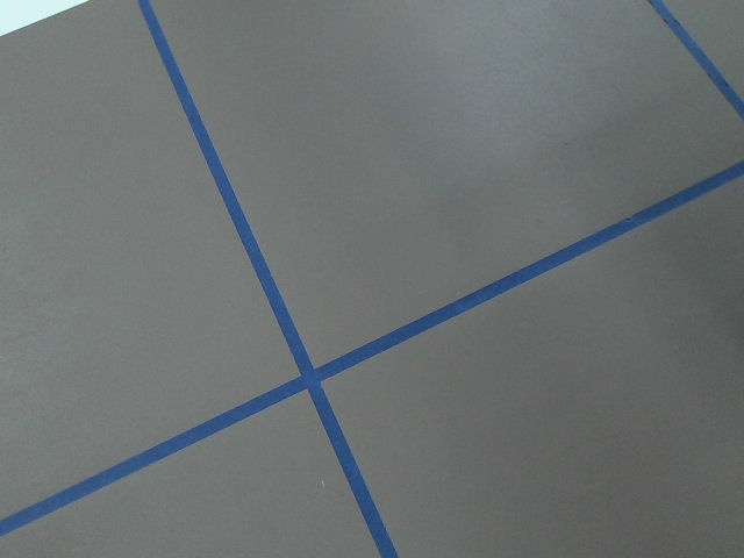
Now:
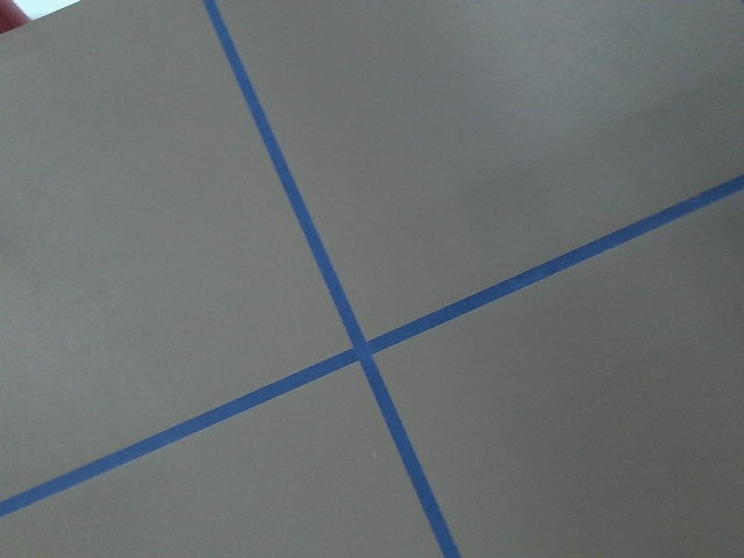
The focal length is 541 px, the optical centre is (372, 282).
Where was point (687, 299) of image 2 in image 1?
[627, 317]
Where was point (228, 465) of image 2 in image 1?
[173, 502]
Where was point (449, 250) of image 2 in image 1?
[395, 275]
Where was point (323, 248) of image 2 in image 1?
[270, 275]
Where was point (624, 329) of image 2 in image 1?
[568, 349]
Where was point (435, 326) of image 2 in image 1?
[383, 351]
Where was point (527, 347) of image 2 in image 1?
[474, 369]
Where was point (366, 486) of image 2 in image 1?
[316, 518]
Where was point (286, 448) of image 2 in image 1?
[234, 481]
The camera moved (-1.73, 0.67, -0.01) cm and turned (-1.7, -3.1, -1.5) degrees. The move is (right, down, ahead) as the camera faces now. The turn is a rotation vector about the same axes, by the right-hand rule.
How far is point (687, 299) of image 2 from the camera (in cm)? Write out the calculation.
Same point in image 1: (627, 317)
Lens distortion: small
Without the rotation = (627, 317) rotated by (1.7, 3.1, 1.5) degrees = (662, 309)
Disparity in x = 662 - 687 = -25 px
Pixels from centre = 662 - 372 = 290 px
Depth = (focal length * move right - pixels from centre * move ahead) / disparity = (541 * (-1.73) - 290 * (-0.01)) / (-25) = (-935.93 - (-2.9)) / (-25) = -933.03 / (-25) = 37.3 cm
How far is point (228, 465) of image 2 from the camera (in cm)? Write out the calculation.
Same point in image 1: (173, 502)
Lens distortion: small
Without the rotation = (173, 502) rotated by (1.7, 3.1, 1.5) degrees = (202, 475)
Disparity in x = 202 - 228 = -26 px
Pixels from centre = 202 - 372 = -170 px
Depth = (focal length * move right - pixels from centre * move ahead) / disparity = (541 * (-1.73) - (-170) * (-0.01)) / (-26) = (-935.93 - 1.7) / (-26) = -937.63 / (-26) = 36.1 cm
